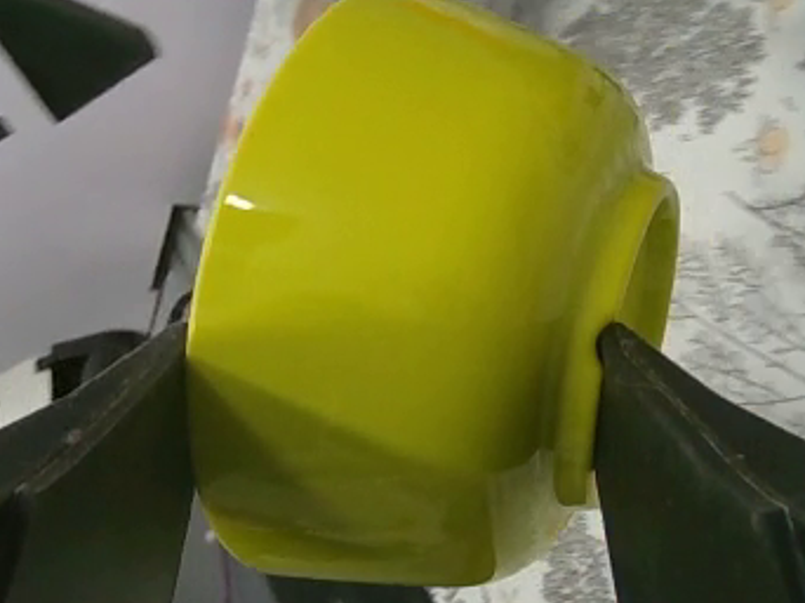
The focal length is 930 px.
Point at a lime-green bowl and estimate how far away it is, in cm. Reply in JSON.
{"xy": [441, 210], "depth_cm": 12.7}
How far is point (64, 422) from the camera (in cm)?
9.8
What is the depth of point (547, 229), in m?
0.131
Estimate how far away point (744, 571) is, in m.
0.079
